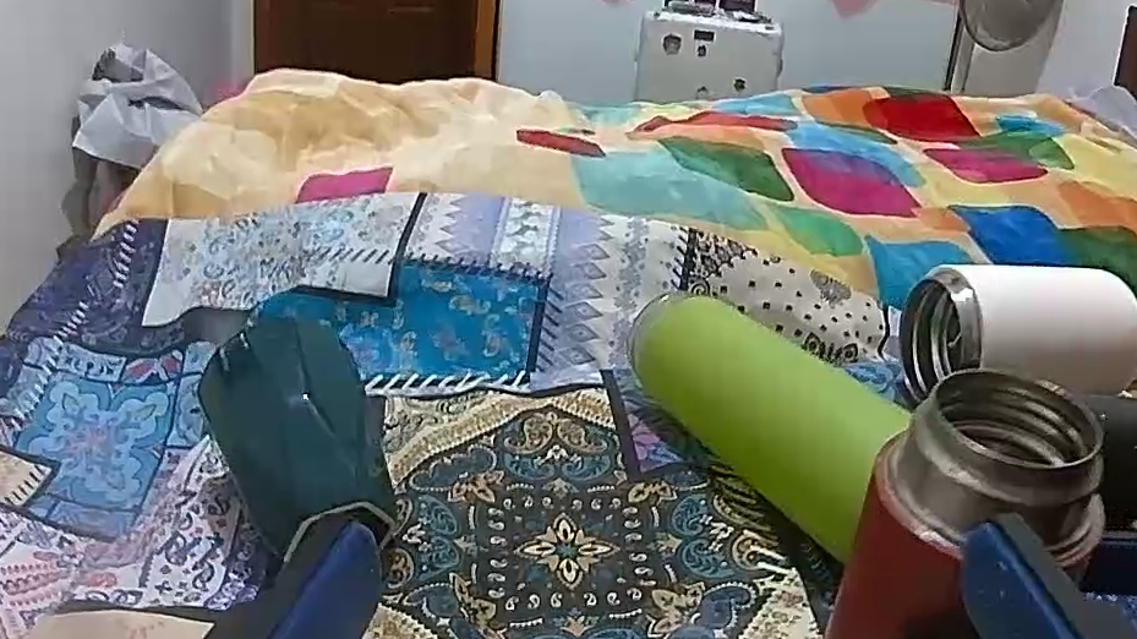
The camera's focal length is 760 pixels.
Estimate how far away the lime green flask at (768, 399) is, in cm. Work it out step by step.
Actual size ≈ 6.0 cm
Edge pixels: (726, 464), (802, 348)
Size in the image = √((802 - 726)² + (464 - 348)²) = 139 px
Distance from the camera = focal length · actual size / size in the image = 760 · 6.0 / 139 = 32.8 cm
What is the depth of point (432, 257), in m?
0.56
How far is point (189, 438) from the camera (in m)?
0.45
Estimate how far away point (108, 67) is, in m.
1.32
